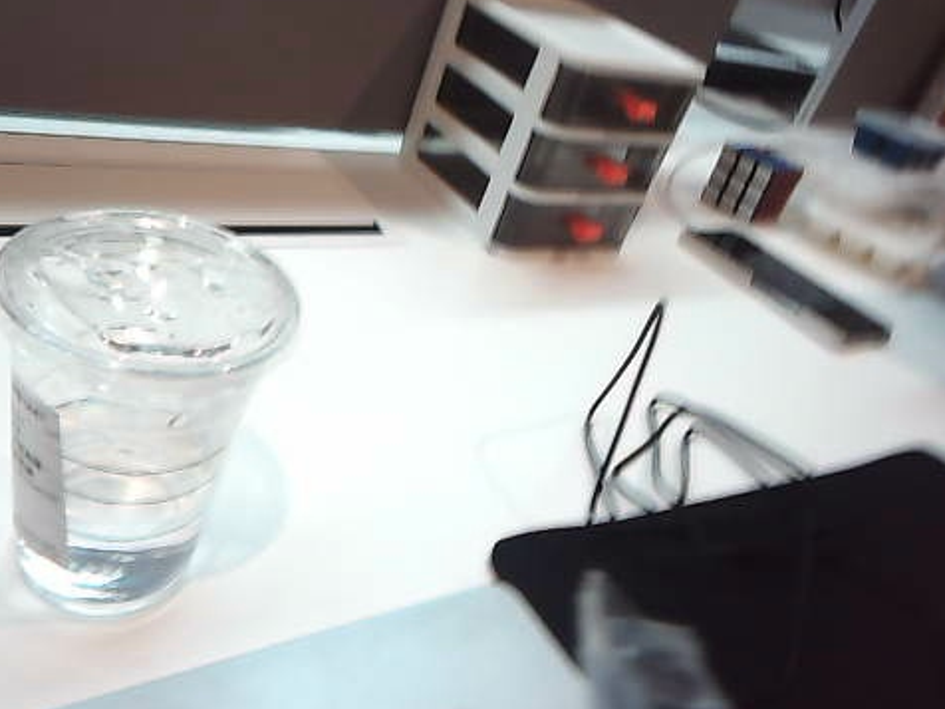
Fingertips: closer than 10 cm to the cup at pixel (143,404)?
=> No
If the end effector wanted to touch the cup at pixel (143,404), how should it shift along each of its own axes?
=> Left by 5.4 cm; down by 8.3 cm; forward by 14.0 cm
